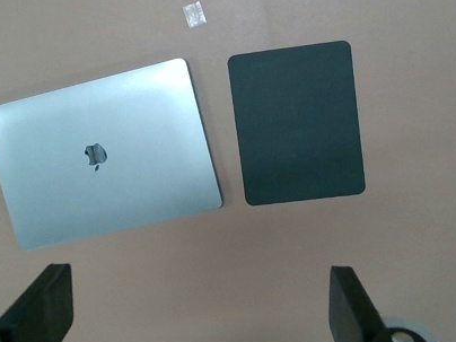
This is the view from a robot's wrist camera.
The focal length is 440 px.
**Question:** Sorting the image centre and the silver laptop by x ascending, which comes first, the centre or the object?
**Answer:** The object.

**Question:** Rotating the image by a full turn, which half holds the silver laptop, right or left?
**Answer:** Left.

